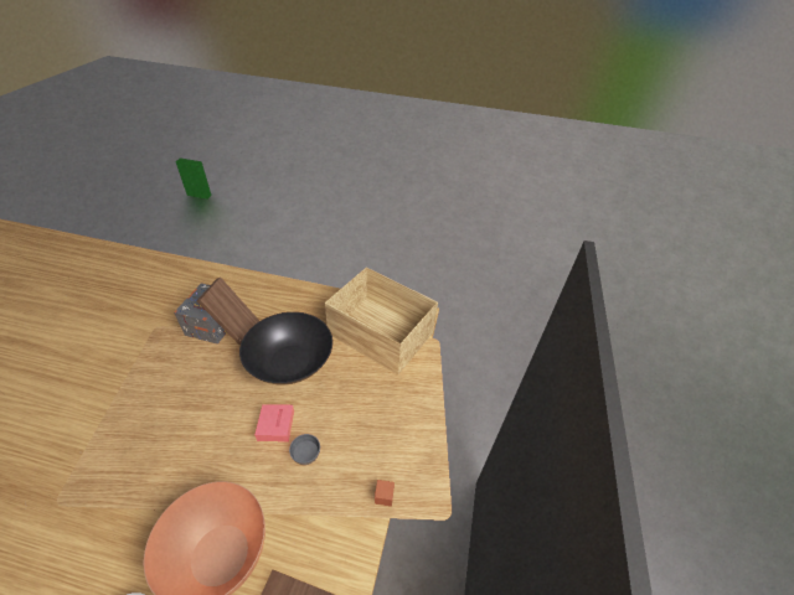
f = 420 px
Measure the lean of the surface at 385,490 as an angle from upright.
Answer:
90 degrees.
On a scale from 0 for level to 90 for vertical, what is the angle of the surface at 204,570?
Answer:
0 degrees.
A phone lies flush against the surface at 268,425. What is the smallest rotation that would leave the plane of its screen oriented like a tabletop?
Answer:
0 degrees.
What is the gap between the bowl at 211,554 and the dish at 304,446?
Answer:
10 centimetres.
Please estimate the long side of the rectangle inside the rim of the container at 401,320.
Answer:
19 centimetres.
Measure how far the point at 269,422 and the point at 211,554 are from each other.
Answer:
22 centimetres.
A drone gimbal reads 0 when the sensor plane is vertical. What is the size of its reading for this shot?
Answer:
44 degrees.
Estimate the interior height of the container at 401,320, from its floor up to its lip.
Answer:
10 centimetres.
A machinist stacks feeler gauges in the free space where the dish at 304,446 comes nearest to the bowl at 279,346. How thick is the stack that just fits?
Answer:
10 centimetres.
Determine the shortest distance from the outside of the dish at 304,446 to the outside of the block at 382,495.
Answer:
12 centimetres.
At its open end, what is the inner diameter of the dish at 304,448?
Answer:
5 centimetres.
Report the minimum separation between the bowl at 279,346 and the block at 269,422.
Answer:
4 centimetres.
